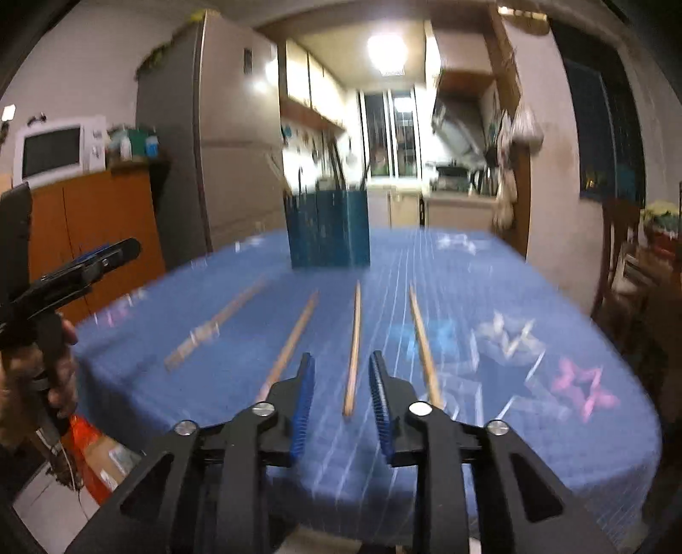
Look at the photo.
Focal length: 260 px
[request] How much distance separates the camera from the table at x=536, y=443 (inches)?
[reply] From the lens, the table at x=536, y=443 is about 4.2 in away.
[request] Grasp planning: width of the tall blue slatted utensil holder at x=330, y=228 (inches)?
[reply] Side to side, the width of the tall blue slatted utensil holder at x=330, y=228 is about 5.6 in.
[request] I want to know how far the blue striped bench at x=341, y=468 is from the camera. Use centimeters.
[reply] The depth of the blue striped bench at x=341, y=468 is 12.1 cm.
